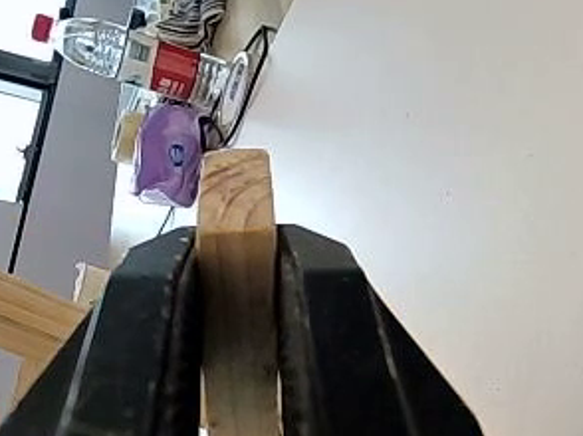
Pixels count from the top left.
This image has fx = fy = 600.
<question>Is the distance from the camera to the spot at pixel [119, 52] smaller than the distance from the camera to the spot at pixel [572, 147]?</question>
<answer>No</answer>
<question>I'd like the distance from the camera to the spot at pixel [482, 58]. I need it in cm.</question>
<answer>26.5 cm</answer>
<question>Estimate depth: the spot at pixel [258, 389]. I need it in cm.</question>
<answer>10.0 cm</answer>
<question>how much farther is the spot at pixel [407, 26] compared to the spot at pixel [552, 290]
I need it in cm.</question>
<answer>12.0 cm</answer>
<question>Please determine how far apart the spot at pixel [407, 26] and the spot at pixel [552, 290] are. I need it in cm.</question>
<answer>17.5 cm</answer>
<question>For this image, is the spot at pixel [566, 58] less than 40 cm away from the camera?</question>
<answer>Yes</answer>
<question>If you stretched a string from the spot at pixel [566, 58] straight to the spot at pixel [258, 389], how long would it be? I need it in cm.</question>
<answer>18.2 cm</answer>
